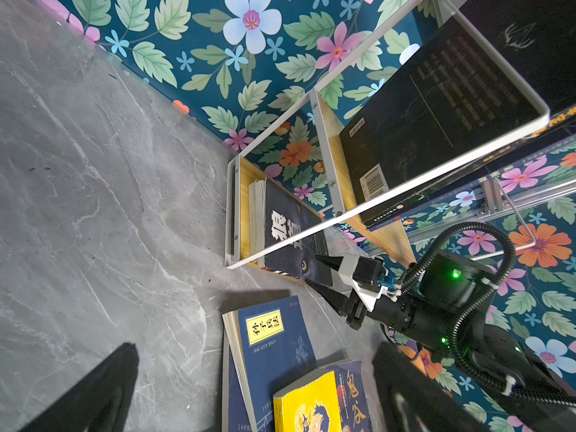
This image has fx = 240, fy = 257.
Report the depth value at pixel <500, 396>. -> 0.31 m
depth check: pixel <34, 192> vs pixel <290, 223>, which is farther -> pixel <290, 223>
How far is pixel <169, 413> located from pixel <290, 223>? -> 0.31 m
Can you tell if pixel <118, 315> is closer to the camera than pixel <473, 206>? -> yes
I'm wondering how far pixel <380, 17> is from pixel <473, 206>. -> 0.68 m
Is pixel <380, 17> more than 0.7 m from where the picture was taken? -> no
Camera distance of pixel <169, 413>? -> 0.24 m
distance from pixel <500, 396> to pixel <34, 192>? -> 0.55 m
